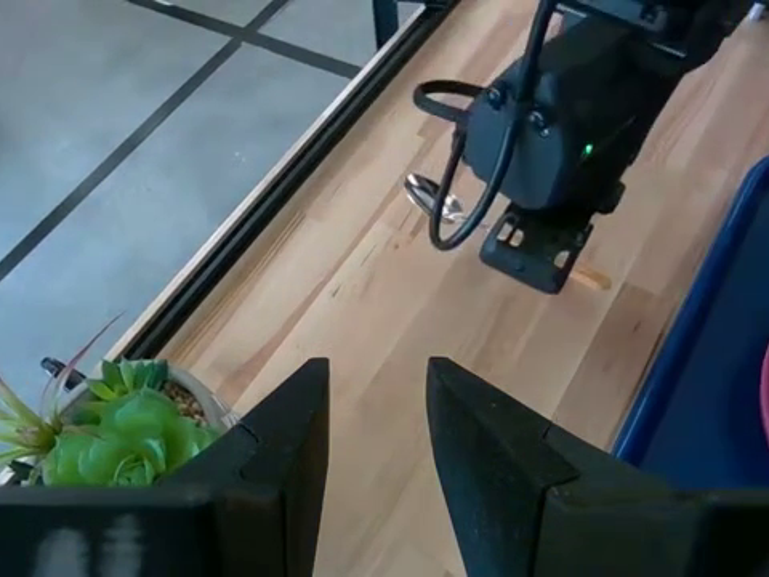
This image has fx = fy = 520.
Question: Right or left: which way to slide the gripper toward the tray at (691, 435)?
Answer: right

Question: Along the viewing direction, how far away is the tray, in cm? Leave out the unit.
Answer: 37.8

Question: What's the vertical misalignment between the gripper heading and the tray, seen in the wrist cam, in cm? Leave out the unit. Use signs: + is down.
Answer: 17.2

